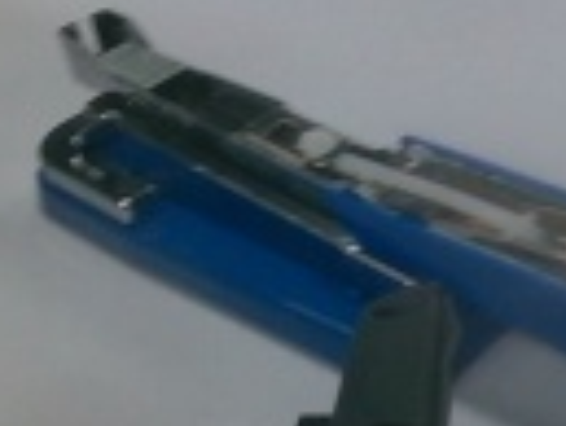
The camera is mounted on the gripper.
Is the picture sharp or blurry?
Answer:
Blurry and low in detail
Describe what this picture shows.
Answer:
A blue stapler with shiny metal parts lies open on a pale surface, with a dark gripper finger in front of it at the bottom.
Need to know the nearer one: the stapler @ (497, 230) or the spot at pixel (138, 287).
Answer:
The stapler @ (497, 230).
